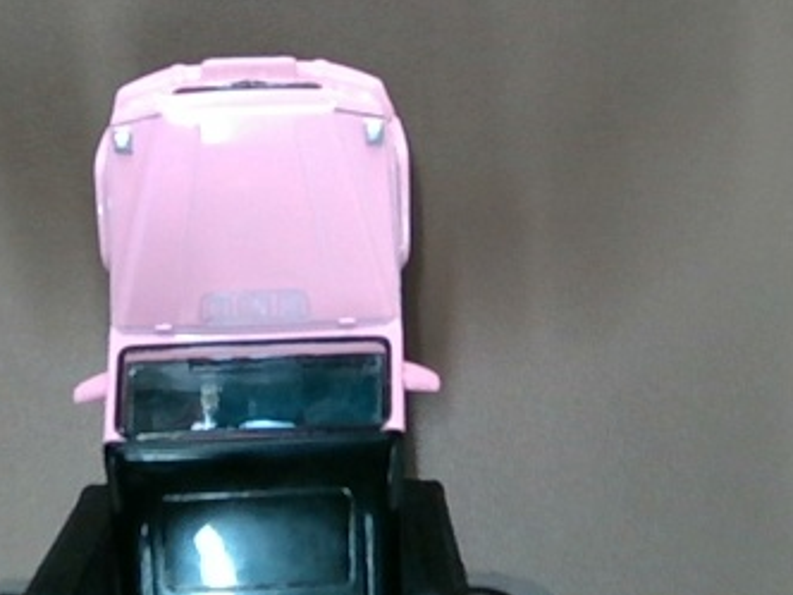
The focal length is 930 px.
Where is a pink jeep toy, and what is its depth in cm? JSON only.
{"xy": [254, 173], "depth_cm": 14.0}
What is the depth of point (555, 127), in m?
0.166
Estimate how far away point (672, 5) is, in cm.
16.2
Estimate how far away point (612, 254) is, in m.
0.171
